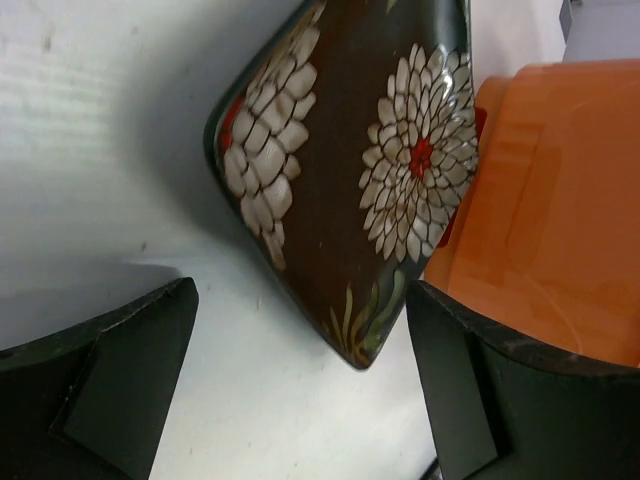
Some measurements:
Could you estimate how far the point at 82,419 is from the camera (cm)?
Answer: around 8.1 cm
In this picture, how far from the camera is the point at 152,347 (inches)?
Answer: around 4.5 in
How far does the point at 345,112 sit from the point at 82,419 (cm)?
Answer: around 15.8 cm
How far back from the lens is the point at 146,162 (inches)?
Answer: around 5.0 in
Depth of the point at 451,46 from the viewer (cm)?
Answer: around 23.0 cm
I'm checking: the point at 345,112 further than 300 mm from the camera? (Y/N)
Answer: N
